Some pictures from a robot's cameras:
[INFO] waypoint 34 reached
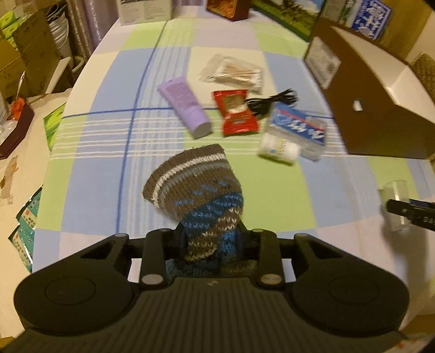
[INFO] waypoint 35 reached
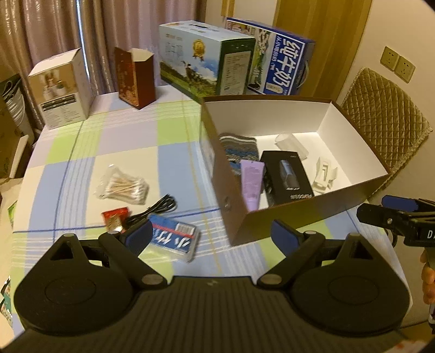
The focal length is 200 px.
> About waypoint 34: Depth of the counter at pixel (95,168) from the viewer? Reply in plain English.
That's 22.0 cm.
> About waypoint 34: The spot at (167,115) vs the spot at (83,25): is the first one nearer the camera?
yes
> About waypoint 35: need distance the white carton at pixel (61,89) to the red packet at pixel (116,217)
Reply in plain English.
My estimate is 36.9 cm.
